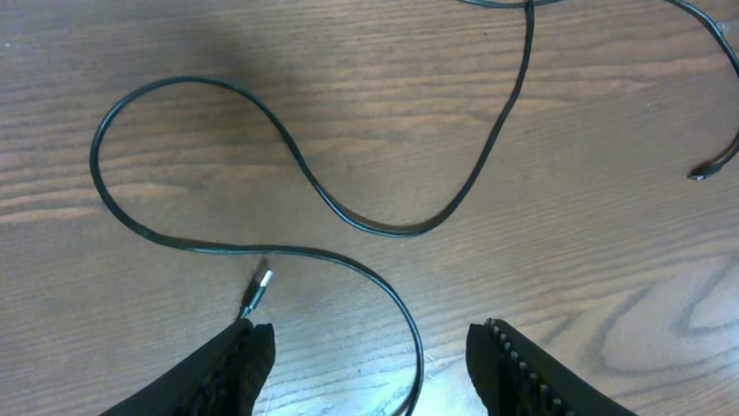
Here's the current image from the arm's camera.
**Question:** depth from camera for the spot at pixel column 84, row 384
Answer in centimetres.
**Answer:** I'd say 24.9cm.

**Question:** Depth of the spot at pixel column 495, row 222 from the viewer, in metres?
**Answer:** Maybe 0.321m.

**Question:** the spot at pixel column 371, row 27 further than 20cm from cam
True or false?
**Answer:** True

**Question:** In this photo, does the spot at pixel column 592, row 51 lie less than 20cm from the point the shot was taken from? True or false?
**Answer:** False

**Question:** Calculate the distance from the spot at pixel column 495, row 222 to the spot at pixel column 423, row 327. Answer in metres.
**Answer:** About 0.108m.

